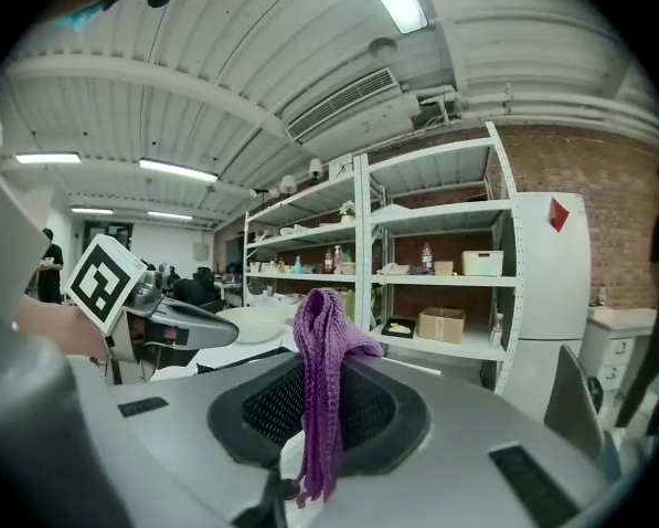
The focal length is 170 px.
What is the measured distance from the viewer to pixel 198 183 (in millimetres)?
2870

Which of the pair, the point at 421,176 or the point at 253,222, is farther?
the point at 253,222

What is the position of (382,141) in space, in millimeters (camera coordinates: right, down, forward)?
(601, -1366, 1611)

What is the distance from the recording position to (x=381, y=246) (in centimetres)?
176.6

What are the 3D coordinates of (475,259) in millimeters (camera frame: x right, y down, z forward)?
(859, -37, 816)

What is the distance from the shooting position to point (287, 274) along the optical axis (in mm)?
1762

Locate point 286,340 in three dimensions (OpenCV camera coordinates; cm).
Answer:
(-16.7, 30.1, 60.4)

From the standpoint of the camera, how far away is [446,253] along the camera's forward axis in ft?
4.537

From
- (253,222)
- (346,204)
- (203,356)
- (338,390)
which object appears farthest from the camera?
(253,222)

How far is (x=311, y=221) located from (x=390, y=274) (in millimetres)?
1606

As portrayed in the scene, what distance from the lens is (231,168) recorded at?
254.5cm

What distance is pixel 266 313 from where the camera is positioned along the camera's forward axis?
76.4cm

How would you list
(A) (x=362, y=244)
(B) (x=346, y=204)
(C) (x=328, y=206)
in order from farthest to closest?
1. (C) (x=328, y=206)
2. (B) (x=346, y=204)
3. (A) (x=362, y=244)

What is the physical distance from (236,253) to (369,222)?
2816 mm

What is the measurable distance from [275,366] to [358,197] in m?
1.326

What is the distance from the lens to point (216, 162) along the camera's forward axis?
2.269 meters

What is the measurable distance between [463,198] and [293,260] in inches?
92.50

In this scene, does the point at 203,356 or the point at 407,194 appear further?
the point at 407,194

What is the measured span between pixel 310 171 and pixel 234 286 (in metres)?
2.774

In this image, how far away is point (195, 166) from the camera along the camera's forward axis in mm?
2196

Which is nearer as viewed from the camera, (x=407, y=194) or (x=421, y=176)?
(x=421, y=176)

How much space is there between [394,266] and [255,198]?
11.273 ft

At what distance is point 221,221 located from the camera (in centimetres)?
496.2
